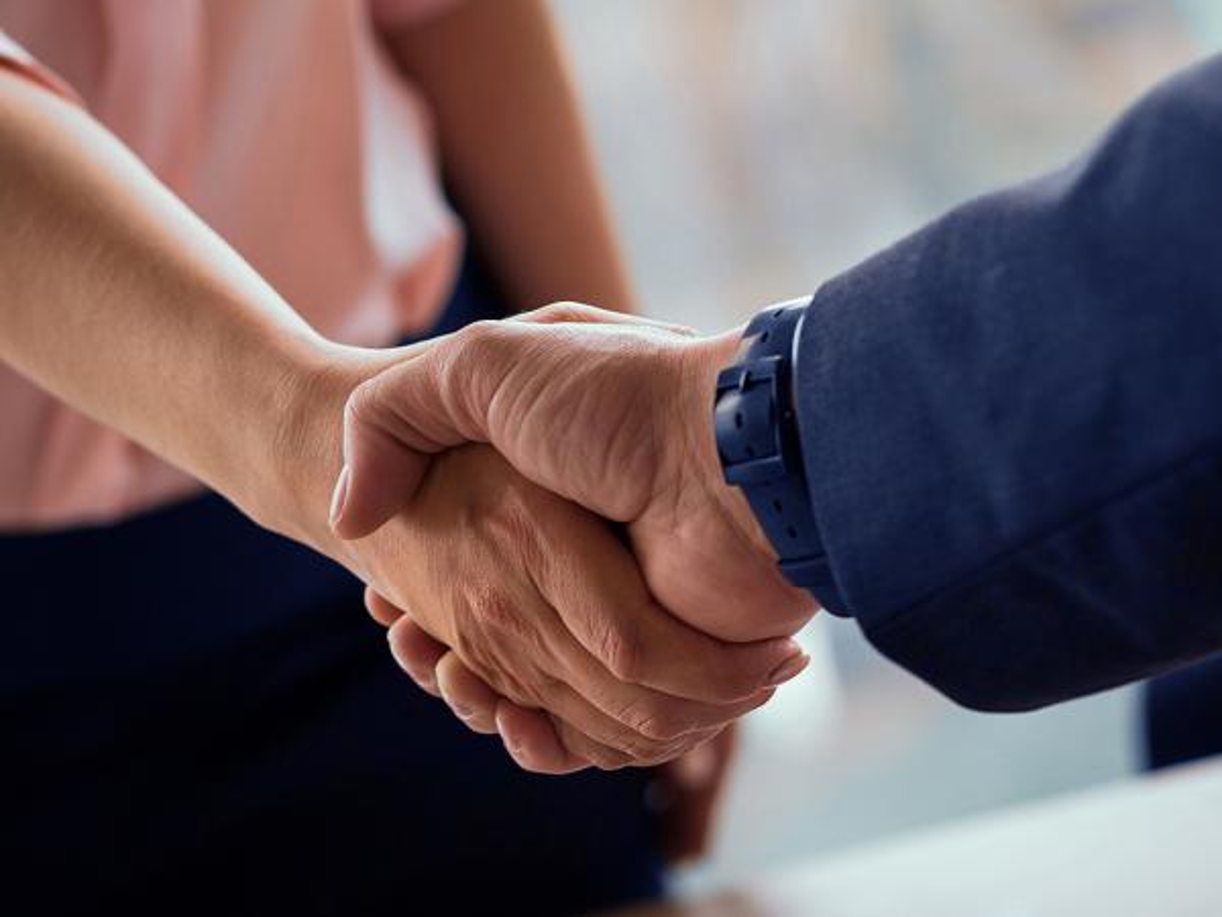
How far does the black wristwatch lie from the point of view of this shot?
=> 0.552 meters from the camera.
